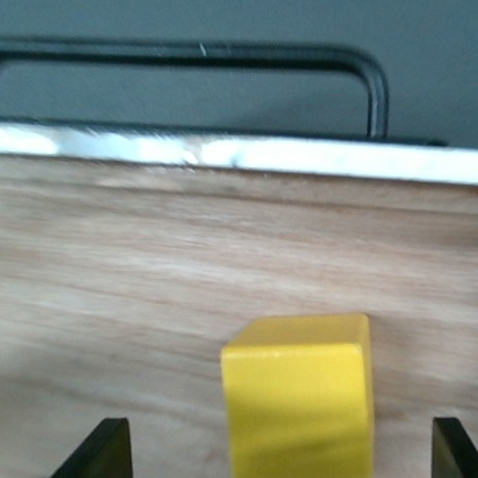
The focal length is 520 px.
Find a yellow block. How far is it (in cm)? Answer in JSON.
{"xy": [299, 397], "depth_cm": 16.4}
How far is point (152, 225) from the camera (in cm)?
22.2
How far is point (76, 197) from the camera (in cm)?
22.6
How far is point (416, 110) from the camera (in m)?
0.307
